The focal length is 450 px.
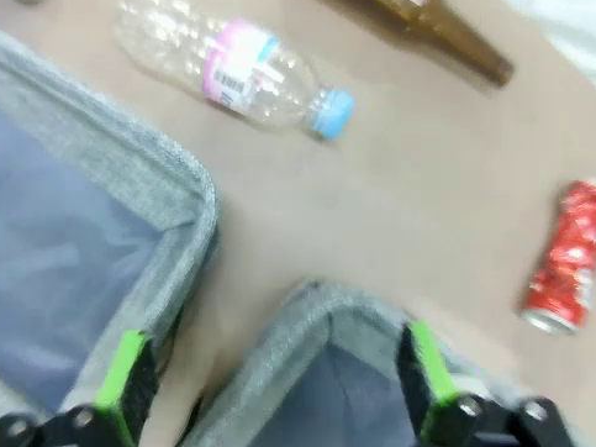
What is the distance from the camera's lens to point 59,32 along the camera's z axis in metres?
0.291

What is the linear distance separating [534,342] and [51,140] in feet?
1.353

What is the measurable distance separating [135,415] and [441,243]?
0.271 meters

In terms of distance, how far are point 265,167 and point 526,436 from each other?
254mm

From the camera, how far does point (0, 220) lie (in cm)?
26.9

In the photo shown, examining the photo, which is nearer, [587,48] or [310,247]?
[310,247]

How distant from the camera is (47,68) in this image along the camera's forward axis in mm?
199

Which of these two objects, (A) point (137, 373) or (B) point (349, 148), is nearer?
(A) point (137, 373)

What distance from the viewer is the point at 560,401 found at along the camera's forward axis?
13.32 inches

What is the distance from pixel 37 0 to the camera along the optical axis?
11.36 inches

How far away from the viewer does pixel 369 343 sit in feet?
0.962

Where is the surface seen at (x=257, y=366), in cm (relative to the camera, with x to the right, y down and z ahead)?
(-2.0, 7.2, 21.6)

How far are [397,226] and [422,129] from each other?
7.9cm

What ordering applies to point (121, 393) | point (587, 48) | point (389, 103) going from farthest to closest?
point (587, 48) > point (389, 103) > point (121, 393)

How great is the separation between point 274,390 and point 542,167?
287 millimetres

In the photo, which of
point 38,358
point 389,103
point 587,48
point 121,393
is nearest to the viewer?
point 121,393

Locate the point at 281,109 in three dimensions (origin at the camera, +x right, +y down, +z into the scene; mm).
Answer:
(-10, -73, 282)

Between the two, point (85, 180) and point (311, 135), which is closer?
point (85, 180)

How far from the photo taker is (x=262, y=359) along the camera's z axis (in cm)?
21.5

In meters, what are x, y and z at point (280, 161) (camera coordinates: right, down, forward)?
(-0.012, -0.044, 0.312)

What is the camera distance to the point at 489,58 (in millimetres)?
307

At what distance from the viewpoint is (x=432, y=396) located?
100mm

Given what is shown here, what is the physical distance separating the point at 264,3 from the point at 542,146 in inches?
10.43
